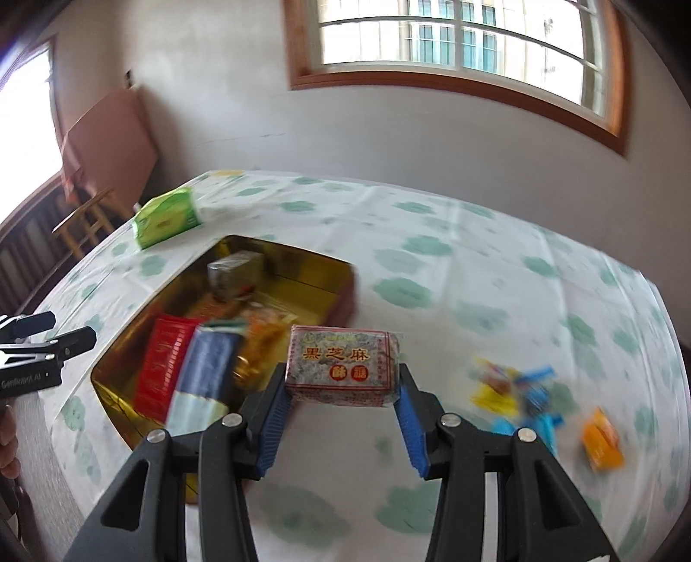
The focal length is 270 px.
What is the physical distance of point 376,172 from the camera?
1106 mm

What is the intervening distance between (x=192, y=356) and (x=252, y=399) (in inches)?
5.62

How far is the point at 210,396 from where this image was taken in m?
0.17

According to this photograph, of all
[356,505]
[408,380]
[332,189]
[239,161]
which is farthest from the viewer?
[239,161]

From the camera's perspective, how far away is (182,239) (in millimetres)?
396

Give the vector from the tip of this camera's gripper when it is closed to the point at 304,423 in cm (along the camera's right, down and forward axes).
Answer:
(-2.8, 6.0, 5.9)

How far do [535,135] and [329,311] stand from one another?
3.574ft

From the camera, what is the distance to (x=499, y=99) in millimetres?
646

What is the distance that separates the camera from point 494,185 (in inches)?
34.91

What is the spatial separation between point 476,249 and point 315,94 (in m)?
1.12

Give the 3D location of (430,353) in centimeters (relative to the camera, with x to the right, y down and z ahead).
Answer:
(8.1, 5.0, 22.6)

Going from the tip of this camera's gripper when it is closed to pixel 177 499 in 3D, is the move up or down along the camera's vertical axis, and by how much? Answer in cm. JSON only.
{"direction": "down", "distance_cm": 2.2}

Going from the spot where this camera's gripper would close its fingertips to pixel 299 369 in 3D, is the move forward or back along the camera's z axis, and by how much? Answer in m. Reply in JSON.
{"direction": "back", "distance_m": 0.022}

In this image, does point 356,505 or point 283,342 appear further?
point 283,342

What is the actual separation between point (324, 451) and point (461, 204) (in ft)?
1.49

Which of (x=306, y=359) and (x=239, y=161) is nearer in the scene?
(x=306, y=359)

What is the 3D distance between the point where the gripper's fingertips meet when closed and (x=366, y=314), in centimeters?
13.8

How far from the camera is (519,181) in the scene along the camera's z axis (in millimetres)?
818

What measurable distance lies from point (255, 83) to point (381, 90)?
694 mm

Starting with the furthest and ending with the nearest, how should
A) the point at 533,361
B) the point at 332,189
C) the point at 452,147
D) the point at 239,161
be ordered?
1. the point at 239,161
2. the point at 452,147
3. the point at 332,189
4. the point at 533,361

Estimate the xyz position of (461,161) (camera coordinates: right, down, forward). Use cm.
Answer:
(49.4, -56.0, 89.8)

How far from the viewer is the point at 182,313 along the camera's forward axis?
262 millimetres

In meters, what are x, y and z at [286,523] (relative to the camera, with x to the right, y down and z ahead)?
(-0.037, 0.155, 0.132)

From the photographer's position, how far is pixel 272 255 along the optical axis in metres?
0.28

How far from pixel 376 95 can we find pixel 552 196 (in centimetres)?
84.3

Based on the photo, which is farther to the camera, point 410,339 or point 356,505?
point 410,339

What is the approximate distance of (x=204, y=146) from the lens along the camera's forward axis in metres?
1.43
